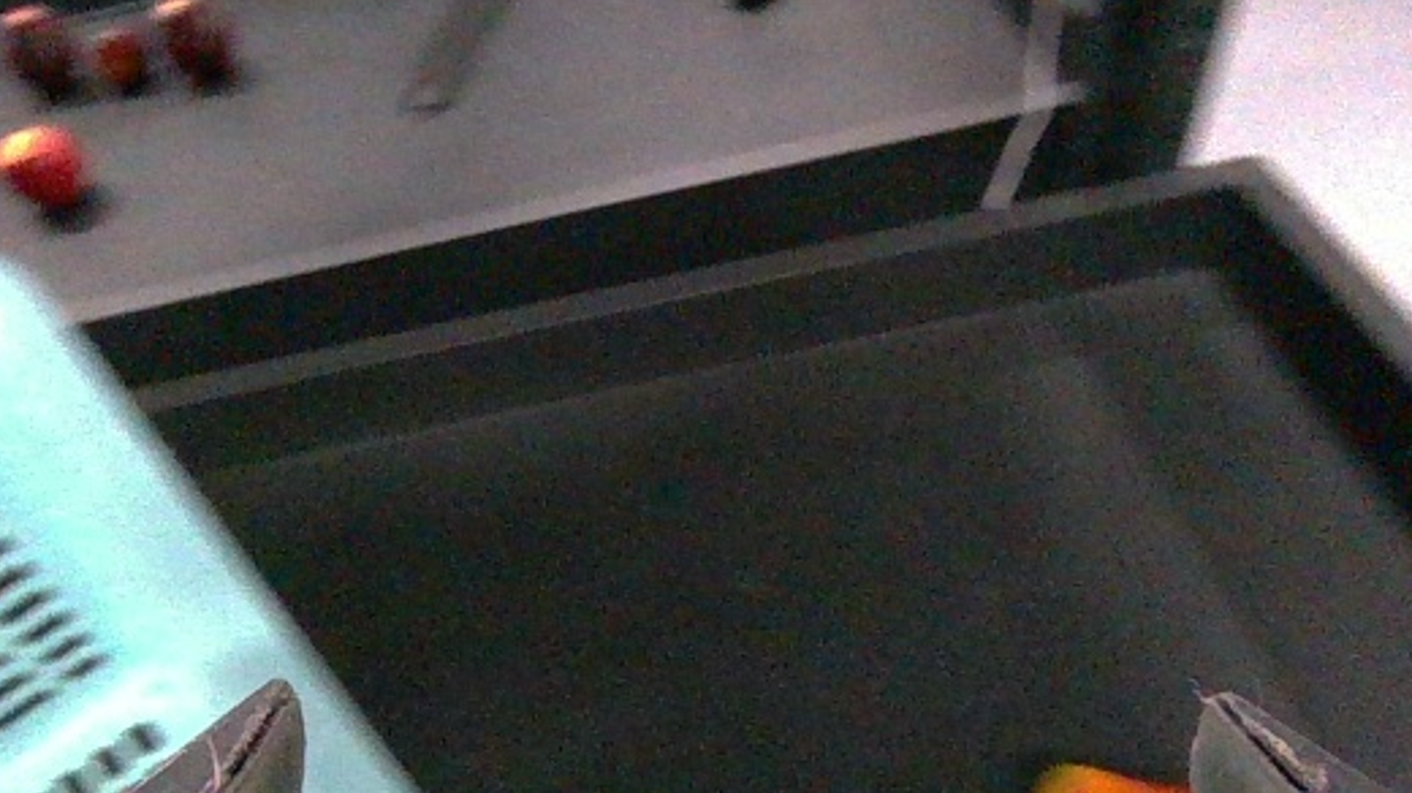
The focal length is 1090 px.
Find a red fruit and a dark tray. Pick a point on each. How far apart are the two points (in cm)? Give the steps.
Red fruit: at (39, 158), depth ≈ 100.8 cm
Dark tray: at (726, 582), depth ≈ 65.1 cm
Difference across the image ≈ 72.2 cm
Depth difference = 100.8 − 65.1 = 35.7 cm
Straight-line distance = √(difference across the image² + depth difference²) = √(72.2² + 35.7²) = 80.5 cm
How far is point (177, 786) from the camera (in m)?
0.08
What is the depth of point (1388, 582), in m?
0.59
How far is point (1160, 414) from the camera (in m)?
0.69
